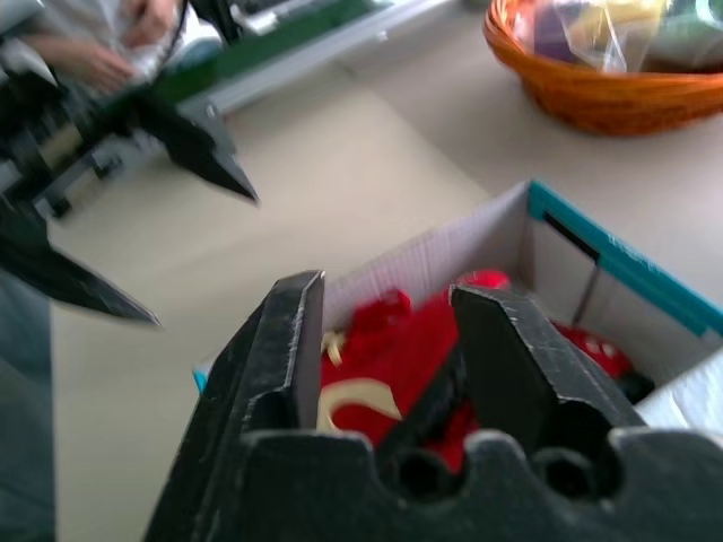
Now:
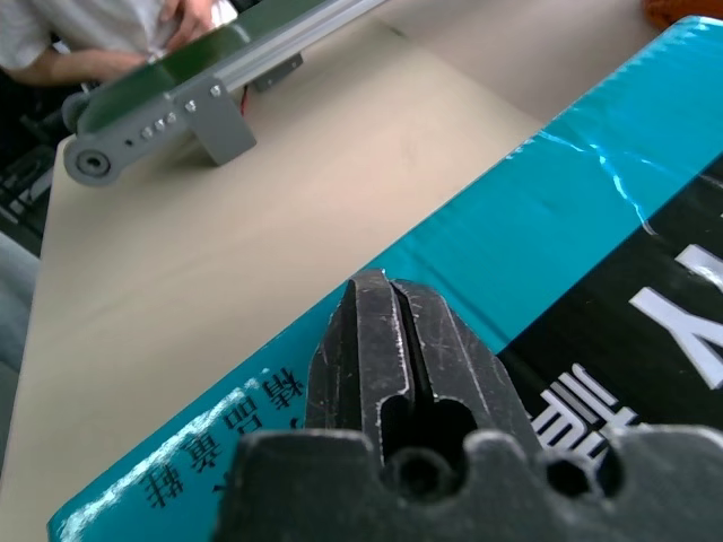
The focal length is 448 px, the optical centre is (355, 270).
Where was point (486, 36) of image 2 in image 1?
[416, 86]
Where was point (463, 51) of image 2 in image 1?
[399, 96]
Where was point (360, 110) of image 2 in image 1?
[318, 132]
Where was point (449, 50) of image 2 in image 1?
[388, 93]
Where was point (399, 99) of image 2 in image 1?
[347, 128]
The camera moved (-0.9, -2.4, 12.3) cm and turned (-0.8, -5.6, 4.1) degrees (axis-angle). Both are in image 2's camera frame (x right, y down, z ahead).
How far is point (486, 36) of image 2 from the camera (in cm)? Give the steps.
Match in image 1: (416, 86)
Lens distortion: small
Corrected for the turn = (416, 86) rotated by (0.8, 5.6, -4.1) degrees = (448, 70)
Disparity in x = 448 − 486 = -38 px
Pixels from centre = 448 − 355 = 93 px
Depth = (focal length × move right − pixels from centre × move ahead) ÷ disparity = (448 × (-0.9) − 93 × 12.3) ÷ (-38) = (-403.2 − 1143.9) ÷ (-38) = -1547.1 ÷ (-38) = 40.7 cm
